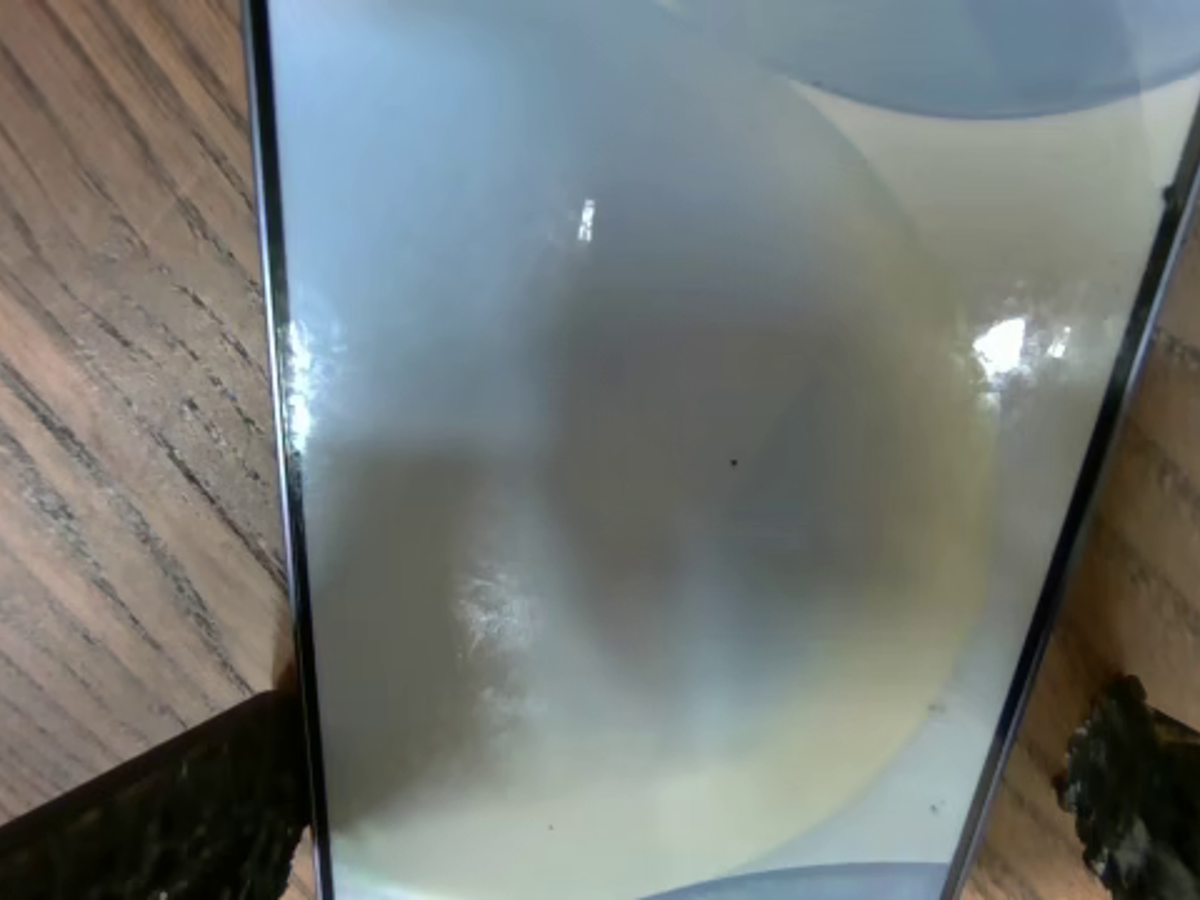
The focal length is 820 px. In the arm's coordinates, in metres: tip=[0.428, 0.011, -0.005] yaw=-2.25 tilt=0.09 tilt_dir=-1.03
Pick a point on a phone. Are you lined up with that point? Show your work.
Phone: pixel (721, 253)
Going straight down, the gripper lands at: (701, 738)
Error right in the image ≈ 0.002 m
Error up in the image ≈ 0.055 m
Image right, in the arm's axes = (cos(yaw), sin(yaw)) = (cos(-2.25), sin(-2.25)) = (-0.628, -0.778)
Image up, in the arm's axes = (-sin(yaw), cos(yaw)) = (0.778, -0.628)
Move = error right × image right + error up × image up = 0.002 × (-0.628, -0.778) + 0.055 × (0.778, -0.628) = (0.042, -0.036) m
New position = tip + move = (0.428, 0.011) + (0.042, -0.036) = (0.470, -0.025) m
Length of the move = √(0.042² + (-0.036)²) = 0.055 m
Lined up (within 0.02 m)? 0.055 ≥ 0.02, so no
